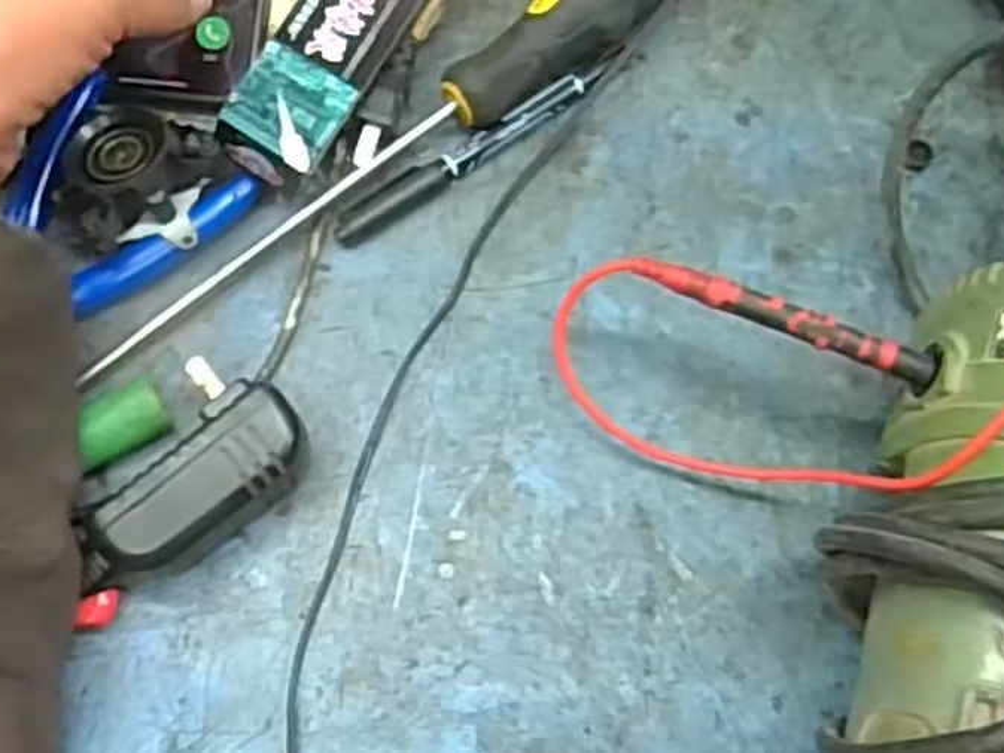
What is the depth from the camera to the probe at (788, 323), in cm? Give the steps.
Edge pixels: (642, 259), (933, 379)
Actual size across the view ≈ 9.6 cm
Apparent size = √((933 − 642)² + (379 − 259)²) = 315 px
Focal length ≈ 1060 px
Depth = focal length × actual size / apparent size = 1060 × 9.6 / 315 = 32.3 cm
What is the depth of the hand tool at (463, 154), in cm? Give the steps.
Edge pixels: (334, 235), (612, 61)
Actual size across the view ≈ 12.4 cm
Apparent size = √((612 − 334)² + (235 − 61)²) = 328 px
Depth = focal length × actual size / apparent size = 1060 × 12.4 / 328 = 40.1 cm
